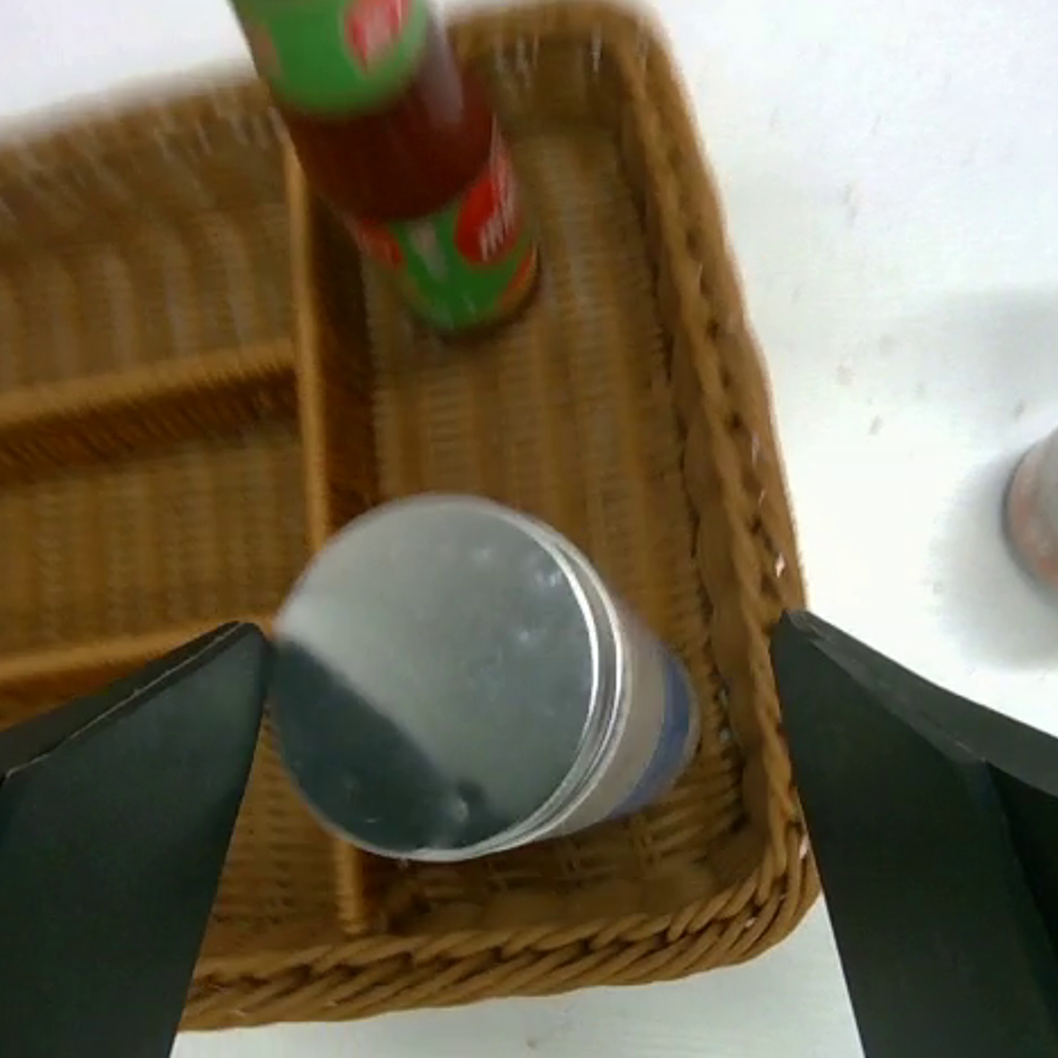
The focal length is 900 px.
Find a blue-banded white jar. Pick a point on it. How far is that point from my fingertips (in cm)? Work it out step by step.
Where the fingertips would meet: at (517, 638), depth: about 14.9 cm
Blue-banded white jar: at (465, 676), depth: about 13.6 cm
Forward = object depth - fingertip depth = 13.6 - 14.9 = -1.3 cm
Right of the fingertips: about -0.8 cm
Down from the fingertips: about 0.4 cm
Distance = sqrt(forward^2 + right^2 + down^2) = sqrt((-1.3)^2 + (-0.8)^2 + 0.4^2) = 1.6 cm
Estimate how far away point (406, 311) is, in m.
0.32
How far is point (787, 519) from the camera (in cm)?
23.6
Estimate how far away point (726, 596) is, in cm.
25.2
